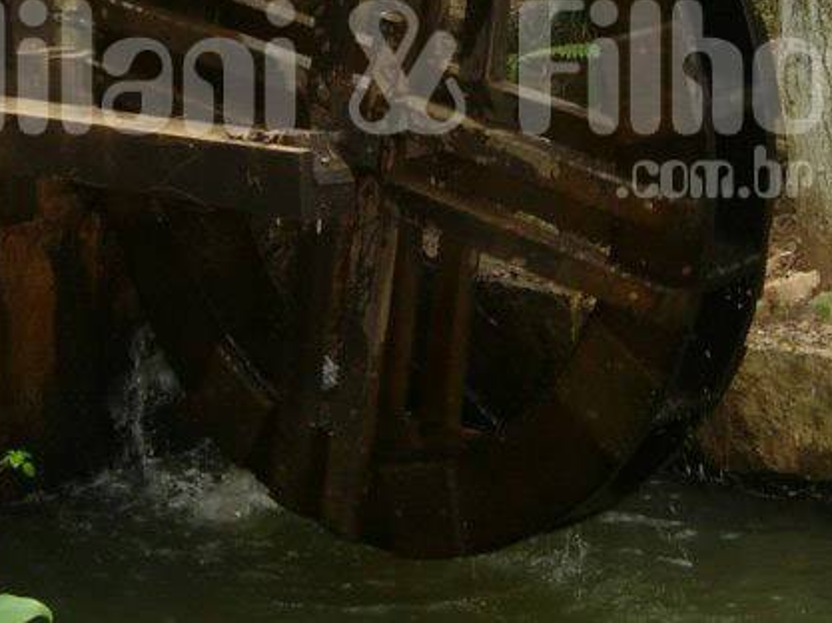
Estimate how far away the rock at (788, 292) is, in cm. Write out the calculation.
Edge pixels: (762, 301), (820, 280)
Real span ≈ 18.7 cm
Span in the image = √((820 - 762)² + (301 - 280)²) = 62 px
Focal length ≈ 1980 px
Depth = focal length · real span / span in the image = 1980 · 18.7 / 62 = 597.2 cm
